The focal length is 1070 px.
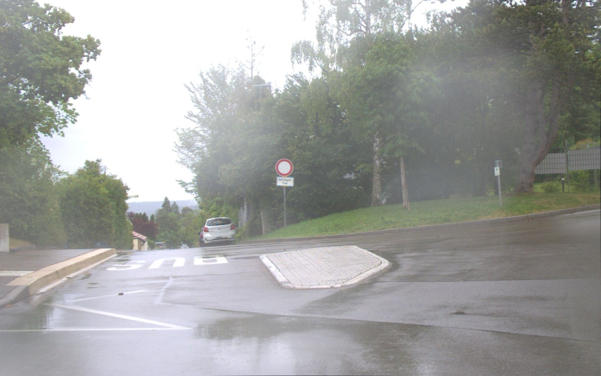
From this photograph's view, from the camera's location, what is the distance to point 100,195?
49345 millimetres

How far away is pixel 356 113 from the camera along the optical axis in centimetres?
3633

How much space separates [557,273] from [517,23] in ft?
86.5

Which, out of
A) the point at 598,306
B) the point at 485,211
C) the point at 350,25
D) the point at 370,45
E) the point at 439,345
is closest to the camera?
the point at 439,345

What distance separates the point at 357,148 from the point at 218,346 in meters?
32.6

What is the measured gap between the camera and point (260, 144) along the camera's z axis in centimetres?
4004

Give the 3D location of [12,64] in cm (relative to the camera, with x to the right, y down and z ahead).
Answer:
(-733, -306, 2756)

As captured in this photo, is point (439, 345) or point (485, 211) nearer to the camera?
point (439, 345)

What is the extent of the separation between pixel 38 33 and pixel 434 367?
23103 millimetres

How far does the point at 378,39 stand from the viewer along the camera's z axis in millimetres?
36643

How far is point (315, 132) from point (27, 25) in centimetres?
1392

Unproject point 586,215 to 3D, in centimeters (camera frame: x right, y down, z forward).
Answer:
(797, 85, 2969)

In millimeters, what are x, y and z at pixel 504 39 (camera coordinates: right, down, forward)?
(6633, -4622, 34625)

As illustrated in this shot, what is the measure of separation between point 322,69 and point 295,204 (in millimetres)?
5458

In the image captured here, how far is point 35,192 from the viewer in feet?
90.1

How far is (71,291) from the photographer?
48.4 ft

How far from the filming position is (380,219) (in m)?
30.6

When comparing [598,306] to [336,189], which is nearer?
[598,306]

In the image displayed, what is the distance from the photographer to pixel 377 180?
40796mm

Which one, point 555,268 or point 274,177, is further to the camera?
point 274,177

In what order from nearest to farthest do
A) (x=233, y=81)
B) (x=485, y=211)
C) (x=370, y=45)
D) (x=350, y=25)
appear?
(x=485, y=211)
(x=370, y=45)
(x=350, y=25)
(x=233, y=81)

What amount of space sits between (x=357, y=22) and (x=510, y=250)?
2114 centimetres

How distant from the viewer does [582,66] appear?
114 ft
